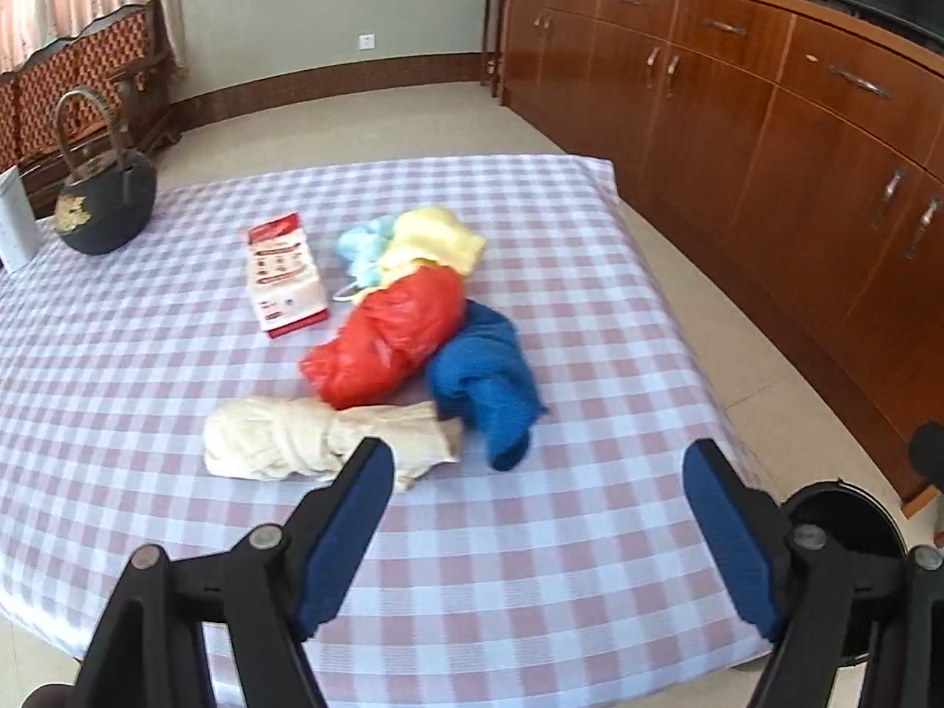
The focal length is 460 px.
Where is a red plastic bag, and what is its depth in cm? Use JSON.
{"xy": [398, 325], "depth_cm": 22.2}
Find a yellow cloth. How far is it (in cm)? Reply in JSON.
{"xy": [427, 234], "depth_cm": 29.3}
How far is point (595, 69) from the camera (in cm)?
136.3
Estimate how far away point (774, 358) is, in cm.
97.3
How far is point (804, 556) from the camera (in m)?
0.064
